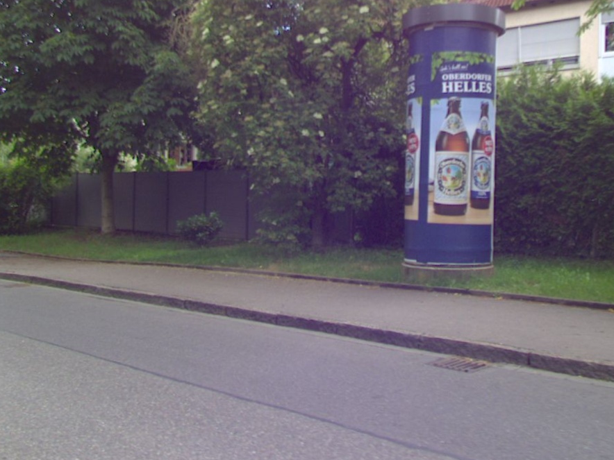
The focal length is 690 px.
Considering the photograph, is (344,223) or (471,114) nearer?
(471,114)

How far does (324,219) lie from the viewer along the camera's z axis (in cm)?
1479

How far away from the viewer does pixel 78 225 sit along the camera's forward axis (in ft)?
81.7

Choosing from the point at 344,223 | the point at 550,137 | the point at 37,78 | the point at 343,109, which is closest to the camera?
the point at 550,137

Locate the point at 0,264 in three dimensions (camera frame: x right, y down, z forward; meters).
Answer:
(-7.41, 0.80, 17.27)

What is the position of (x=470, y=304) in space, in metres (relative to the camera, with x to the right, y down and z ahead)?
(2.15, 0.96, 9.05)

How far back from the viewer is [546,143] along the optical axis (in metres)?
12.3

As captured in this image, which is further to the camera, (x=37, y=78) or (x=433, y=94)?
(x=37, y=78)

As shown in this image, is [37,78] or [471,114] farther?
[37,78]

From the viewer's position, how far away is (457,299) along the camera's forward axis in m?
9.58

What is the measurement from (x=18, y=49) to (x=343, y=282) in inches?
409

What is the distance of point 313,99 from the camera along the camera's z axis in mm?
12489

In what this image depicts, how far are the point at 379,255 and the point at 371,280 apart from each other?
244cm

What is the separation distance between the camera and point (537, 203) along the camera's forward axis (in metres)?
12.5

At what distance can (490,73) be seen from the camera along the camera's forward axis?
10.2 metres

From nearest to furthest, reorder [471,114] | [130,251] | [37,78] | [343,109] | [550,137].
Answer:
1. [471,114]
2. [550,137]
3. [343,109]
4. [130,251]
5. [37,78]

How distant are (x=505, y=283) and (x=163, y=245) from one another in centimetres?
1174

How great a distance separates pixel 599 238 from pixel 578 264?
2.08ft

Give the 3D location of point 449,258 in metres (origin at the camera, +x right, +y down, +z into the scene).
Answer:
(2.13, 0.41, 10.23)

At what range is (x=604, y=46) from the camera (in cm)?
1880

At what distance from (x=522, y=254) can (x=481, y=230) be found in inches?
122

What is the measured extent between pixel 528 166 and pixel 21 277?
9.90m

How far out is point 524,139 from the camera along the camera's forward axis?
41.0 feet
